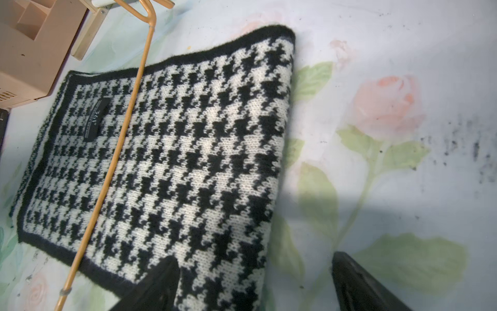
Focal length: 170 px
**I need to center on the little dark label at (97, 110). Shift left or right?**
left

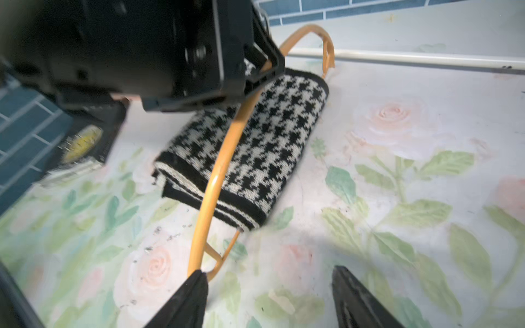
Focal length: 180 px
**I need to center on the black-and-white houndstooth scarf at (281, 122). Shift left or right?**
right

